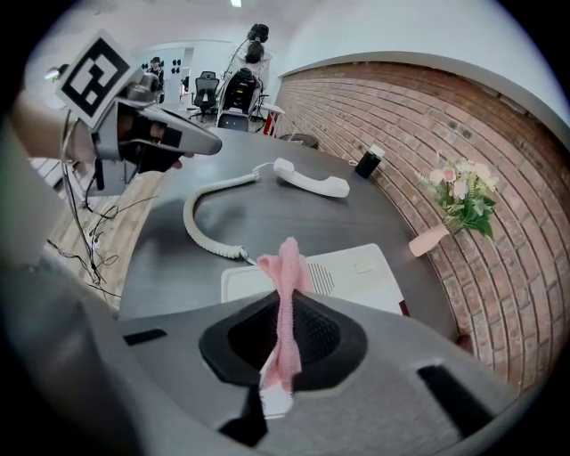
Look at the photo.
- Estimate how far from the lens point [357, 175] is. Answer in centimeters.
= 56.7
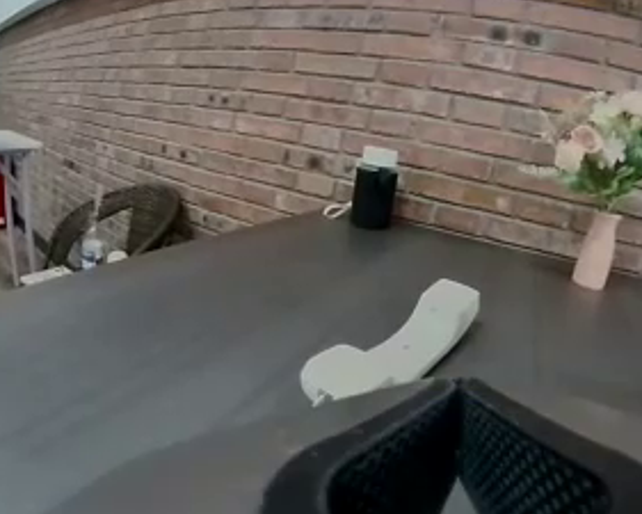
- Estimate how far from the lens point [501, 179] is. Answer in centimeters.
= 62.0
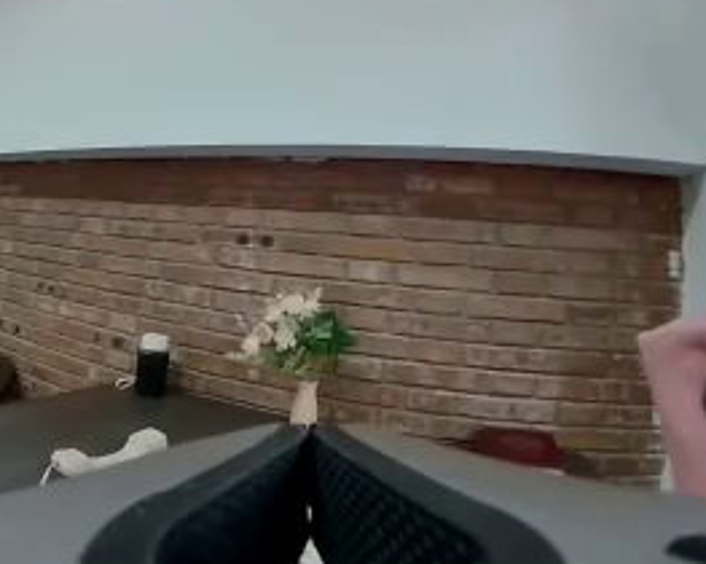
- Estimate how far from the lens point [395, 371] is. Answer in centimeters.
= 99.2
